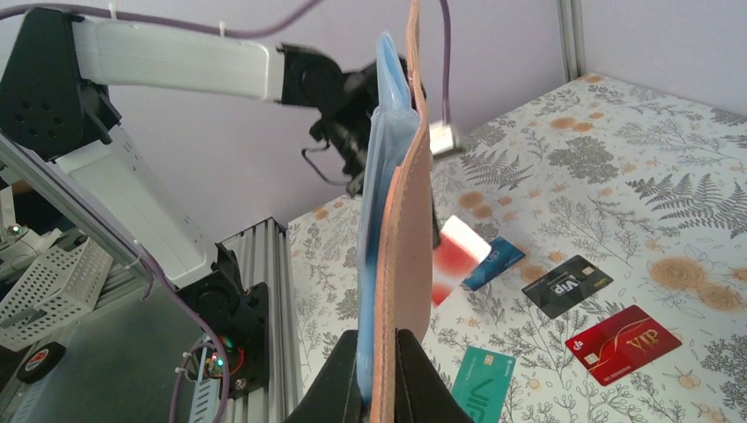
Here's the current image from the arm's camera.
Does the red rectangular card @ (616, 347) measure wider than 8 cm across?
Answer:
no
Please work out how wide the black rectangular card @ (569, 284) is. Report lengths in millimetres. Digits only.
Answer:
49
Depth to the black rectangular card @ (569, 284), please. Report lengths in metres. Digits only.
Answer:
0.438
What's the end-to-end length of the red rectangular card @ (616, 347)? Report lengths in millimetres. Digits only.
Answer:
84
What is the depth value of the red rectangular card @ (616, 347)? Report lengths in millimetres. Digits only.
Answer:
366
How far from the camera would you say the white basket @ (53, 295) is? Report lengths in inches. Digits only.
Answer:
30.9
